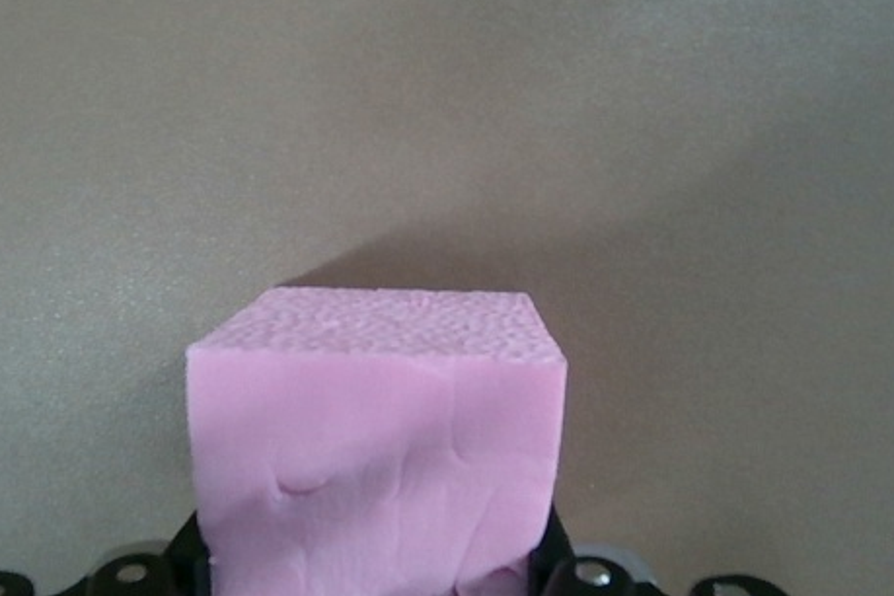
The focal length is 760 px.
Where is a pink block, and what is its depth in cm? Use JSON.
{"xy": [376, 427], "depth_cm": 11.9}
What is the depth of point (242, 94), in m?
0.173
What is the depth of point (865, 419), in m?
0.179
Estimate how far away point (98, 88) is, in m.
0.174
